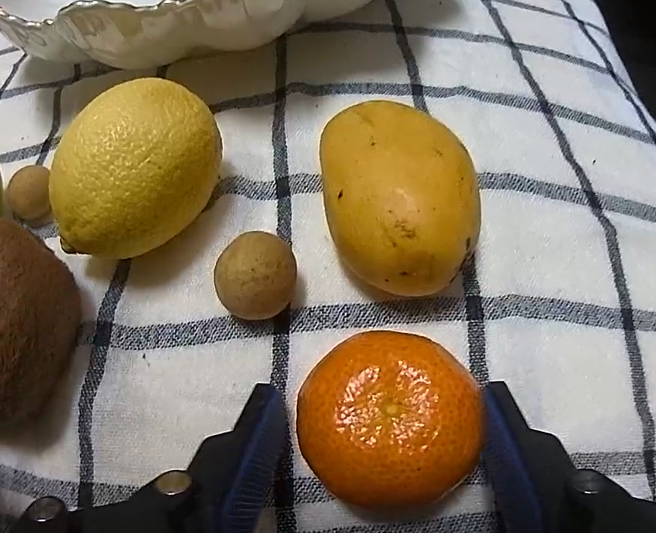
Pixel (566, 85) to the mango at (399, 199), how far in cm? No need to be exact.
15
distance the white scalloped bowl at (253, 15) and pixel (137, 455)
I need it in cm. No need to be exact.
16
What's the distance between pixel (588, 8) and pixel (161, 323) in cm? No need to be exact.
32
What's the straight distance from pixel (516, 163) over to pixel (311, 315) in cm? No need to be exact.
10
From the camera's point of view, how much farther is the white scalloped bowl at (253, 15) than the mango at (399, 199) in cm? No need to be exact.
3
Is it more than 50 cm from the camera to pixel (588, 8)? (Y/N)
N
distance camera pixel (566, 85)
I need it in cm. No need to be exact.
20
